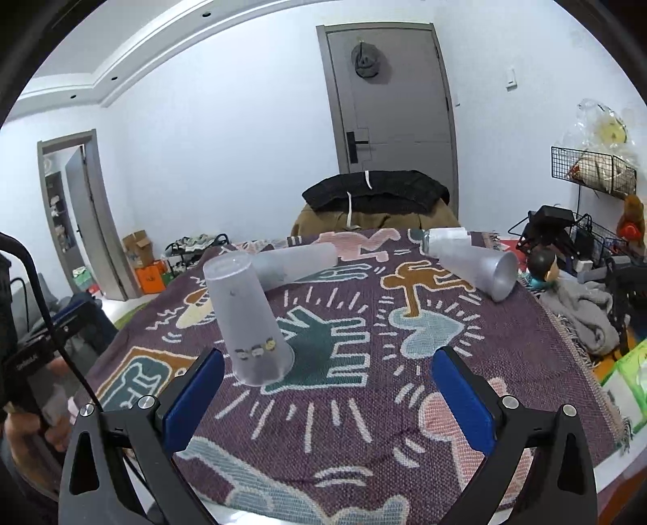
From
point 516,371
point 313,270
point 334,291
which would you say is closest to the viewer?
point 516,371

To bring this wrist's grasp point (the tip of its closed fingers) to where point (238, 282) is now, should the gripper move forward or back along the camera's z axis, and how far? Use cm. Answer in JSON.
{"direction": "forward", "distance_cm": 10.7}

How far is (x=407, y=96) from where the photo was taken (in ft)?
4.431

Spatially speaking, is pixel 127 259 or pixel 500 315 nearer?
pixel 500 315

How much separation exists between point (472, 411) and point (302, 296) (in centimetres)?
40.3

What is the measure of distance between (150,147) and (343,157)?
6.086 feet

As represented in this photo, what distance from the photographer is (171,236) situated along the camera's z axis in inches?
83.55

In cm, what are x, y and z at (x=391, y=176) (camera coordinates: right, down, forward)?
(21.6, -34.3, 77.3)

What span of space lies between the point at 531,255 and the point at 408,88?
1.647 metres

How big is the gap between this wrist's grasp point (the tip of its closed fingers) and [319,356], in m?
0.200

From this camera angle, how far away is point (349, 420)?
22.6 cm

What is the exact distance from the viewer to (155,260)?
228.4cm

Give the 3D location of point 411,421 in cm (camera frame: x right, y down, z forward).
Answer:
(8.3, 14.2, 20.8)

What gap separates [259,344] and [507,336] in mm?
324

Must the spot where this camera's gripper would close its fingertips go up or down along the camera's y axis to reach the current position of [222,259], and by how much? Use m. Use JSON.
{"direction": "up", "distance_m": 0.056}

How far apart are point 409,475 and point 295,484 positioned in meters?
0.102

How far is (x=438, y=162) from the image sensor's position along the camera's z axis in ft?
5.121

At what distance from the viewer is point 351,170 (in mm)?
1682

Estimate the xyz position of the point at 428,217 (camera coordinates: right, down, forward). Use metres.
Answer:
(0.300, -0.181, 0.688)

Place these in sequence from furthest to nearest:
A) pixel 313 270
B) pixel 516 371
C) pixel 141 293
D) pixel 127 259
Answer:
1. pixel 141 293
2. pixel 127 259
3. pixel 313 270
4. pixel 516 371

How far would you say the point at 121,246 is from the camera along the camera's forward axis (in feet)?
6.938

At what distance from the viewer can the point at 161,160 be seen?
5.756 feet

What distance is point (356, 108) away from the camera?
1.452 metres

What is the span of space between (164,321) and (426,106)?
6.287 ft

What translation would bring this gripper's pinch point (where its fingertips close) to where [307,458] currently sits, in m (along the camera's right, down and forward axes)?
(-0.020, 0.135, 0.062)

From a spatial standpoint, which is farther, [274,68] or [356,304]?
[274,68]
